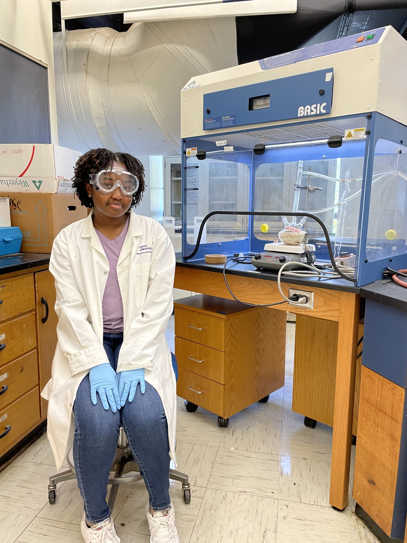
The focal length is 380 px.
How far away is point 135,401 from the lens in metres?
1.22

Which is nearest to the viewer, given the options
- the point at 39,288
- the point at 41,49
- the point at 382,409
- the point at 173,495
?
the point at 382,409

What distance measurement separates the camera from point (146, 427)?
119 cm

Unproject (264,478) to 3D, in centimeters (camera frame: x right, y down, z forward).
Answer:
(26, 87, 161)

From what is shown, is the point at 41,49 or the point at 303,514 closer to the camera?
the point at 303,514

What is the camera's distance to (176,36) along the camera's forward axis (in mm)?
2365

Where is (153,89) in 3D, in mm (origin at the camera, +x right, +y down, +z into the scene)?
(-325, -1187, 2496)

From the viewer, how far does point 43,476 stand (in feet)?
5.33

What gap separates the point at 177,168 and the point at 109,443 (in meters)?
3.35

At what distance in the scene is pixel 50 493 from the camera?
146cm

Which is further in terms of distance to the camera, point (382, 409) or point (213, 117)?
point (213, 117)

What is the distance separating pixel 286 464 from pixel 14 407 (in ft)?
3.98

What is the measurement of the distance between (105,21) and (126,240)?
8.52 feet

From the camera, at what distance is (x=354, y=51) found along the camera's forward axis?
1291 millimetres

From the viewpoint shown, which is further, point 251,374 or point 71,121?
point 71,121

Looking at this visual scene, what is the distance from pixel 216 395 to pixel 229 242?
854mm

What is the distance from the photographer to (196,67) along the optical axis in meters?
2.39

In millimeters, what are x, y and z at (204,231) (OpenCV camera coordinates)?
(5, -204, 1974)

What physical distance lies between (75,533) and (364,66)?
1.87 meters

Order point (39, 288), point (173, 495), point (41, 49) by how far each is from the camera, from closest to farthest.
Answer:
point (173, 495), point (39, 288), point (41, 49)

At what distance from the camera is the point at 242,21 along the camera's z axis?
7.51 ft

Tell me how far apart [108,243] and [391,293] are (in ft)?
3.25

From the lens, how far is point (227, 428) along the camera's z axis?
1.99m
